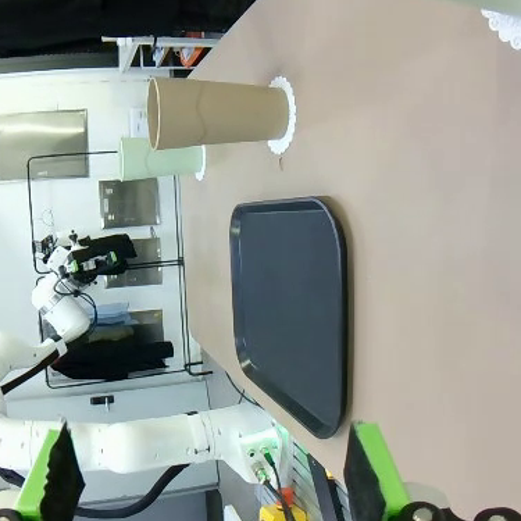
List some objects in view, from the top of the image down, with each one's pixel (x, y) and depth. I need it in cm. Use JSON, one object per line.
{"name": "brown paper cup", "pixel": [181, 113], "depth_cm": 52.8}
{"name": "white lace doily", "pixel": [278, 146], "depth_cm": 60.3}
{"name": "light green cup", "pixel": [138, 160], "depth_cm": 96.5}

